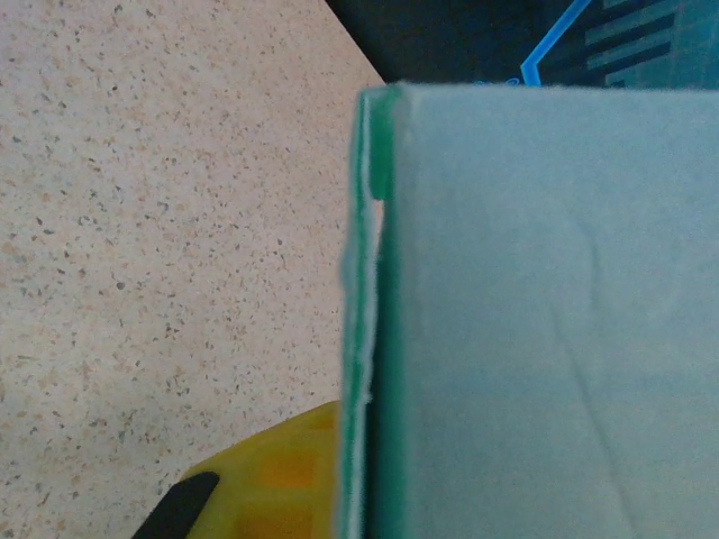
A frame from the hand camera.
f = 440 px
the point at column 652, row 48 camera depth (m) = 0.504
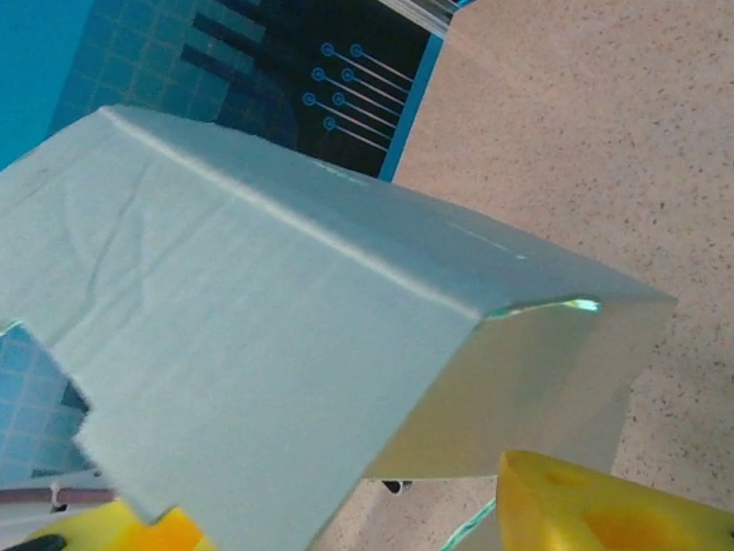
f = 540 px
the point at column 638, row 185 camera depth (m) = 0.365
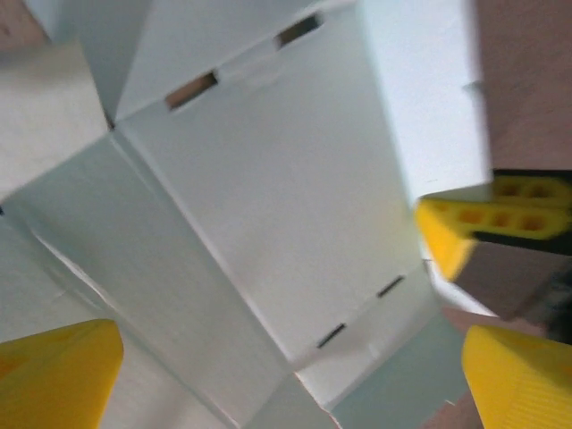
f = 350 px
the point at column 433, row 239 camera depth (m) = 0.174
